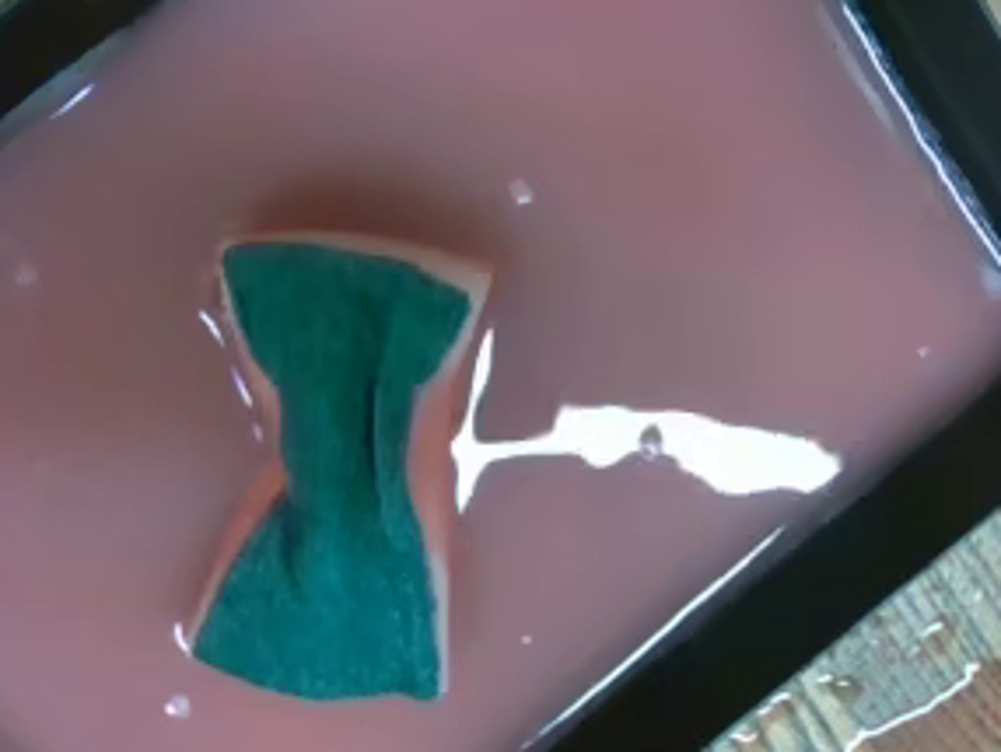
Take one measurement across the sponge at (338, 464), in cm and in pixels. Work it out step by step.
Physical size ≈ 9.1 cm
Opposite edges: (323, 699), (354, 238)
Size in pixels = √((354 - 323)² + (699 - 238)²) = 462 px
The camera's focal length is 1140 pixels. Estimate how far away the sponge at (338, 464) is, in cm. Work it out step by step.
Depth = focal length × physical size / size in pixels = 1140 × 9.1 / 462 = 22.5 cm
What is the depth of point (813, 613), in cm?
24.8
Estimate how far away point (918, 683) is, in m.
0.29
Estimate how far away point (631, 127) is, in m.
0.24
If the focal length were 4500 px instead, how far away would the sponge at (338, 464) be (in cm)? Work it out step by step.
Depth = focal length × physical size / size in pixels = 4500 × 9.1 / 462 = 88.6 cm
